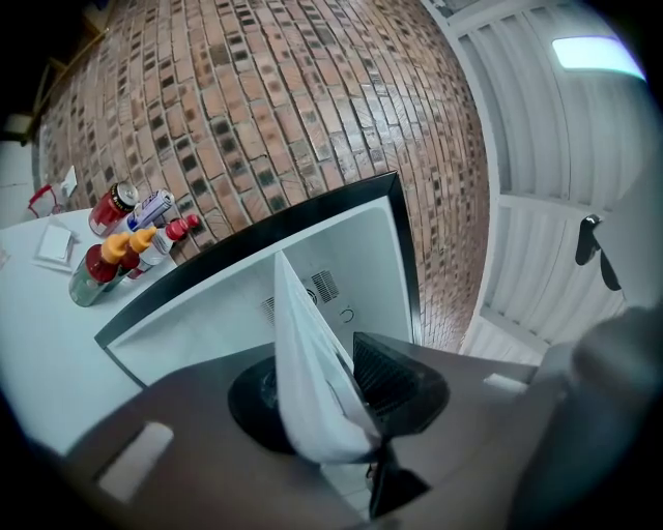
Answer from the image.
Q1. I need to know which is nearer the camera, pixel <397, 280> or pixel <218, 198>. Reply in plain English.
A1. Pretty sure it's pixel <397, 280>.

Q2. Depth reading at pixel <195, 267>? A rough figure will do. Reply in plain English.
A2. 4 inches, roughly.

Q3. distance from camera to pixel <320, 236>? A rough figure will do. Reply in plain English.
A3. 14 inches.

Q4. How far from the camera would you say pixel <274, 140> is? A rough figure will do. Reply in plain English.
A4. 14 inches or so.

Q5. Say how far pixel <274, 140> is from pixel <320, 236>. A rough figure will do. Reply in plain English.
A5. Straight line: 12 inches.

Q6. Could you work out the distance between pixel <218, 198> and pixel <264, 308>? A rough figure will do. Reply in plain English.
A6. Close to 13 inches.

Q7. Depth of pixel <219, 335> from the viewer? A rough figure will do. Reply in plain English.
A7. Somewhere near 13 inches.

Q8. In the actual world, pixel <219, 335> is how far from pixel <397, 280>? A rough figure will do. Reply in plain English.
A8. Around 18 inches.

